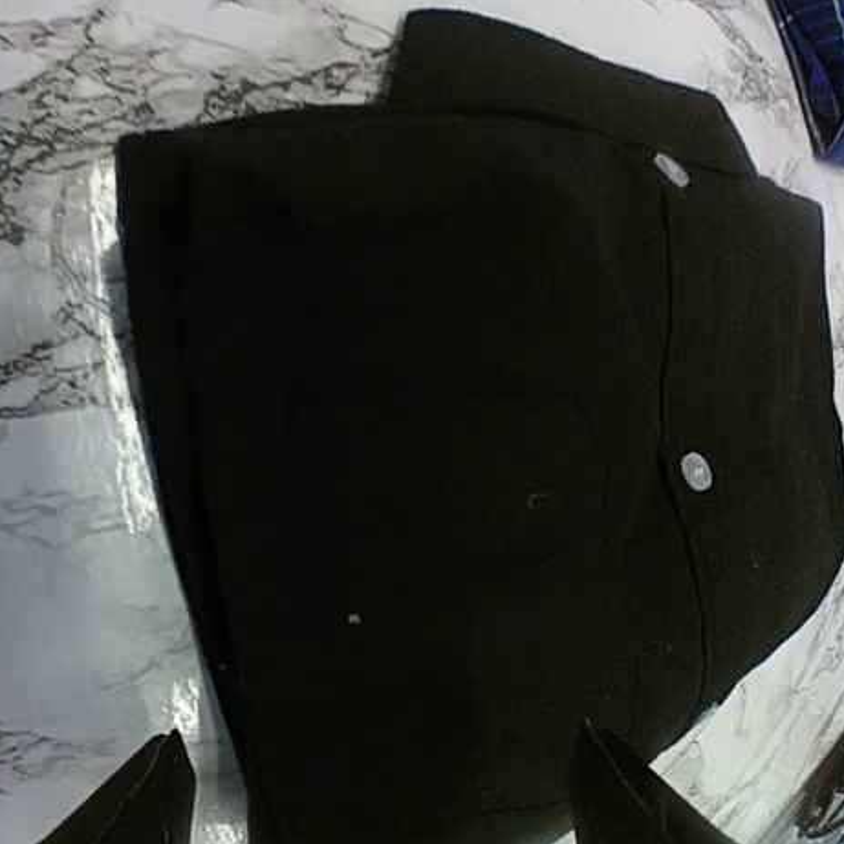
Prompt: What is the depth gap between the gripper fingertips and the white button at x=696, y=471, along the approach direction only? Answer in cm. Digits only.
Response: 10.1

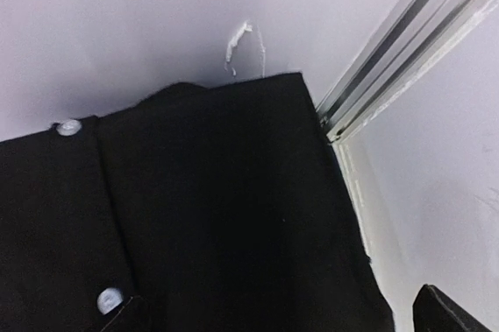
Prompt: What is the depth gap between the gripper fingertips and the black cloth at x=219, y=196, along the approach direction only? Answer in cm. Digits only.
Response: 5.7

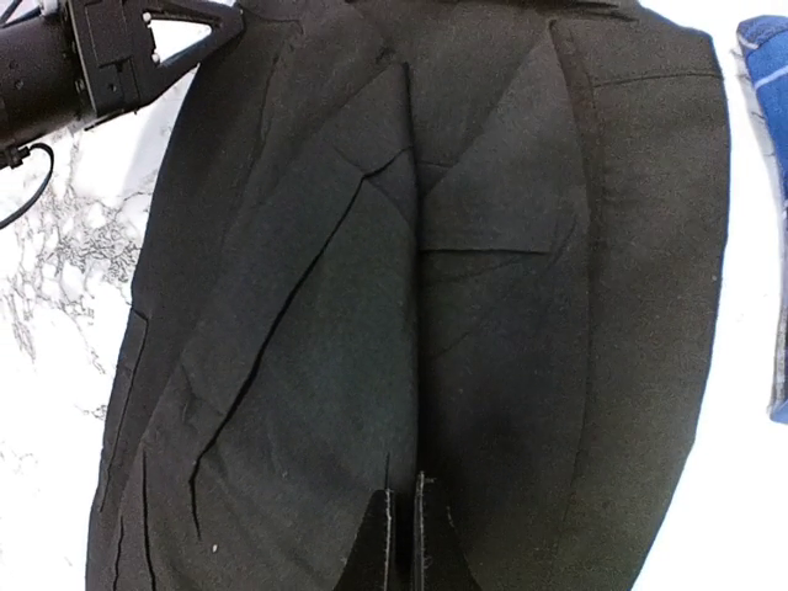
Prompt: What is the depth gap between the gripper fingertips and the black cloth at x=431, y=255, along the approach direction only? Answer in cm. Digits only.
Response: 9.0

